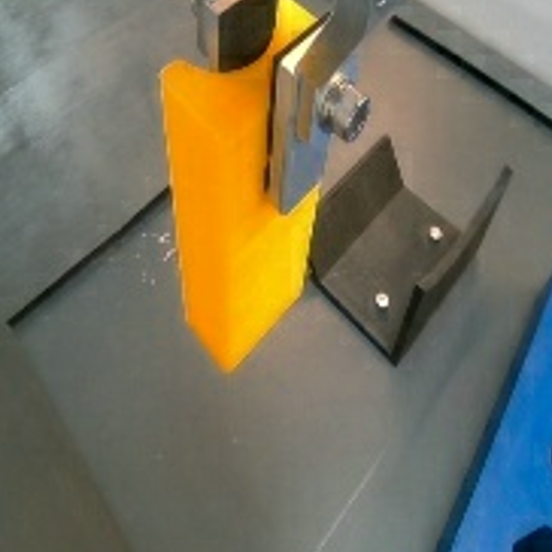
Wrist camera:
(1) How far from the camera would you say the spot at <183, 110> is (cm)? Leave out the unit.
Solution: 13.0
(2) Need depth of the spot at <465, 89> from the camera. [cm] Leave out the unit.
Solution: 52.6
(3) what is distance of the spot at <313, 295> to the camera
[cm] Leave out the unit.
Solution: 39.4
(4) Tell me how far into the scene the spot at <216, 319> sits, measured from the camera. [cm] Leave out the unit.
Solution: 18.1
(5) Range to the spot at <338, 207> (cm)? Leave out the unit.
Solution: 40.1
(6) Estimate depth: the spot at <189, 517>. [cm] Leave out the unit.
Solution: 31.1
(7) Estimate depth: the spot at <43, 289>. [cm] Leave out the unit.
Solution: 37.1
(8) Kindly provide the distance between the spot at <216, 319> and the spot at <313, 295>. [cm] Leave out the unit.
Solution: 22.0
